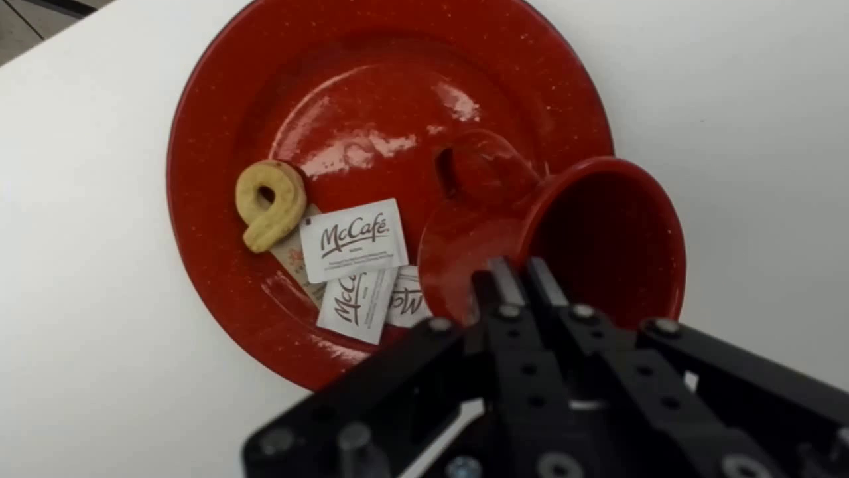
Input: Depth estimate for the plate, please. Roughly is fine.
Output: ~29 centimetres.
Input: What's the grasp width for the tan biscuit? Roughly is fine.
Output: ~4 centimetres.
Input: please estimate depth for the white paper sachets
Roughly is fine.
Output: ~30 centimetres.
